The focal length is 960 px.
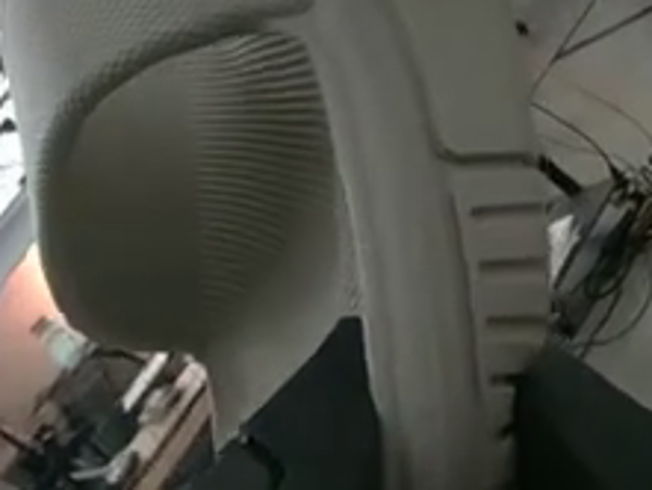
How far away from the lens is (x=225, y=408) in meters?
0.13

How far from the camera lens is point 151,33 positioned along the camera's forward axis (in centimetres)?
9.3

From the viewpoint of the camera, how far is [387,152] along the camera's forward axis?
0.278 ft

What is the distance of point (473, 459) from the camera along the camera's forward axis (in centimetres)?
8.2

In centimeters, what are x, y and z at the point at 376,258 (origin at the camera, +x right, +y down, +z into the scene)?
(0.4, 0.1, 8.3)

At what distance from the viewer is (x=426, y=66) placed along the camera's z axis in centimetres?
8.9

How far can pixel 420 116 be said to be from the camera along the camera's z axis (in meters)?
0.09

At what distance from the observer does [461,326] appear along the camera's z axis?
83mm

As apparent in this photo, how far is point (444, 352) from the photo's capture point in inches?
3.22

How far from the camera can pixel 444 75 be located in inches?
3.54
